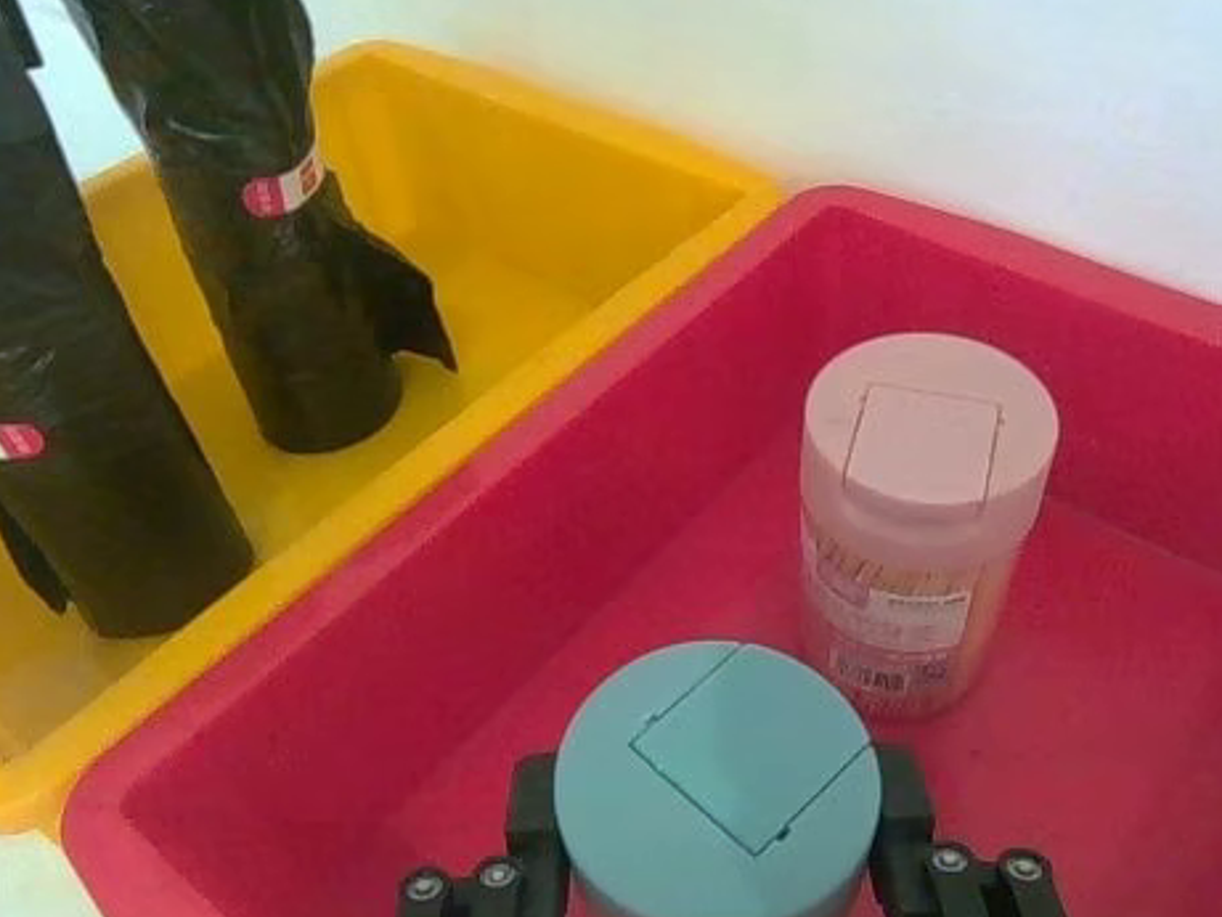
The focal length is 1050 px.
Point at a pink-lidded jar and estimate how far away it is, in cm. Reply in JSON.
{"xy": [931, 433], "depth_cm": 20.1}
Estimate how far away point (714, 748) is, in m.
0.157
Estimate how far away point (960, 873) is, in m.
0.141
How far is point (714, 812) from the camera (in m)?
0.152
